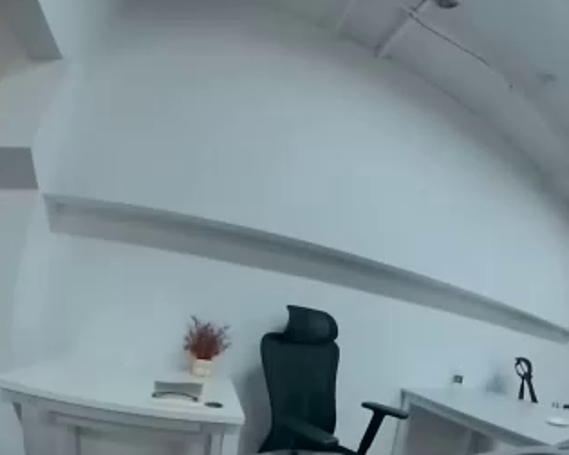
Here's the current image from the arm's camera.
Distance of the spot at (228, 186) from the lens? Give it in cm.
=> 134.4 cm
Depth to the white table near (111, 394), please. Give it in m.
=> 0.643 m
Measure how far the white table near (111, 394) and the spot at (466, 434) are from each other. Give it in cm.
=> 246.2 cm
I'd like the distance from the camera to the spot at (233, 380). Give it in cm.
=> 121.3 cm
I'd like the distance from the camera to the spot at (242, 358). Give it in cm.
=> 126.0 cm
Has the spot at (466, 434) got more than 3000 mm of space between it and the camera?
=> No
